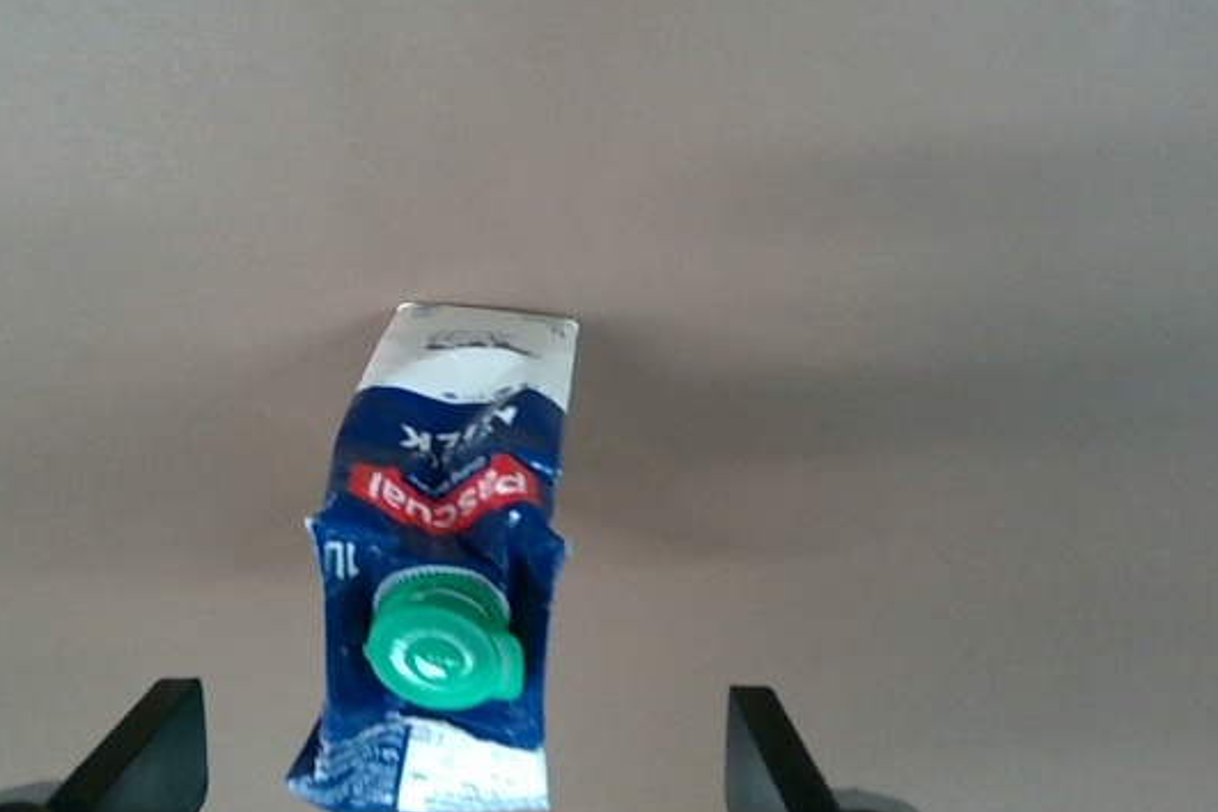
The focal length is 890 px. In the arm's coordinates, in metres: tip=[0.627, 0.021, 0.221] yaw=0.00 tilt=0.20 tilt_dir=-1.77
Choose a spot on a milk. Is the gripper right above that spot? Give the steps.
Milk: at (450, 588)
Where the gripper would land: (485, 632)
Offset right in the picture: about -0.008 m
Offset up in the picture: about 0.006 m
Picture right, in the arm's axes = (cos(yaw), sin(yaw)) = (cos(0.00), sin(0.00)) = (1.000, 0.000)
Picture up, in the arm's axes = (-sin(yaw), cos(yaw)) = (0.000, 1.000)
Move = offset right * picture right + offset up * picture up = -0.008 * (1.000, 0.000) + 0.006 * (0.000, 1.000) = (-0.008, 0.006) m
Goal = tip + move = (0.627, 0.021) + (-0.008, 0.006) = (0.619, 0.027) m
Length of the move = sqrt((-0.008)^2 + 0.006^2) = 0.010 m
Lined up (within 0.02 m)? 0.010 < 0.02, so yes
